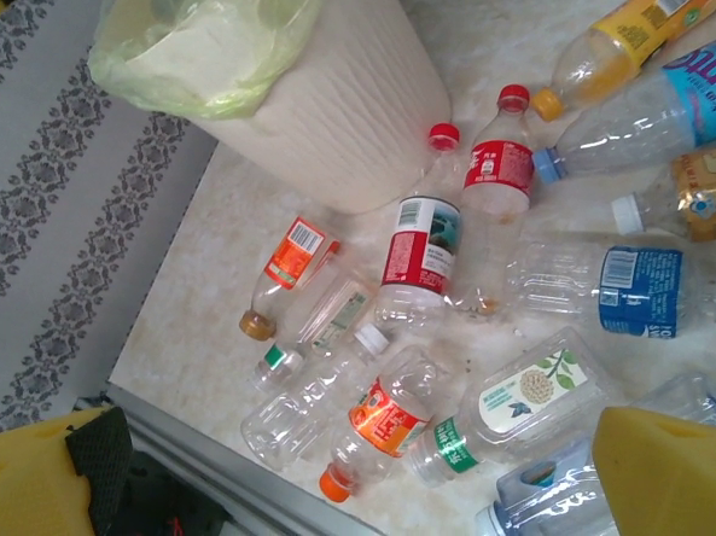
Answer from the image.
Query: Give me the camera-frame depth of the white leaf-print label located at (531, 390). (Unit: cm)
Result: I'd estimate 33.1 centimeters.
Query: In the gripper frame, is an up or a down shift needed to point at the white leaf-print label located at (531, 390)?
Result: It's down in the gripper's frame.
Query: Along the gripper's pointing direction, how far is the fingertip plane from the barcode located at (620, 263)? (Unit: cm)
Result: I'd say 22.4 centimeters.
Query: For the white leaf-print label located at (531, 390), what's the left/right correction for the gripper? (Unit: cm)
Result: Should be 12.1 centimeters to the right.
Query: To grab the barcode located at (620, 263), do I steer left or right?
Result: It's right for the barcode located at (620, 263).
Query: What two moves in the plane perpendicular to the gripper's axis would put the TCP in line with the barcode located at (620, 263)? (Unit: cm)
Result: Move the gripper 18.3 centimeters to the right and 7.9 centimeters down.
